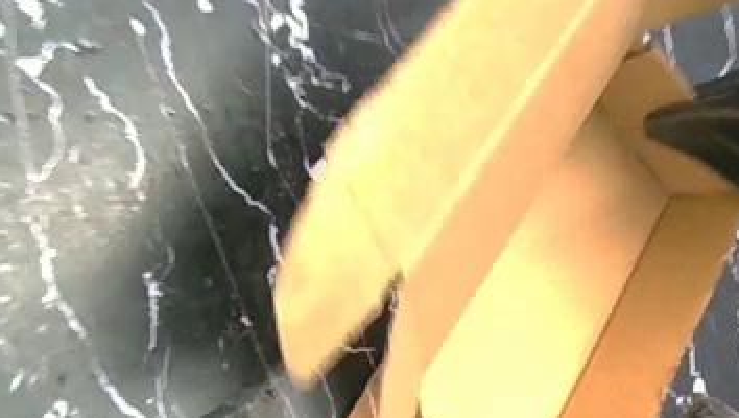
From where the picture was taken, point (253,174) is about 36 centimeters away.
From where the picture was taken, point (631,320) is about 41 centimeters away.
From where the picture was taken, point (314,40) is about 38 centimeters away.
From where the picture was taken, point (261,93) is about 36 centimeters away.
